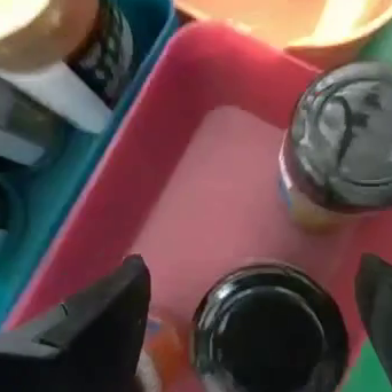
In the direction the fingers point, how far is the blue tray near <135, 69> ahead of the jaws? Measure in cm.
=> about 9.3cm
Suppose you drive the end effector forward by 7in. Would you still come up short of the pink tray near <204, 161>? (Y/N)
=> N
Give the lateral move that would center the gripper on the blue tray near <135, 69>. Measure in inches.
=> left: 2.0in
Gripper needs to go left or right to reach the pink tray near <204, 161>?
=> left
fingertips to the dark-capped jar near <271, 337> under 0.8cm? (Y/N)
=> N
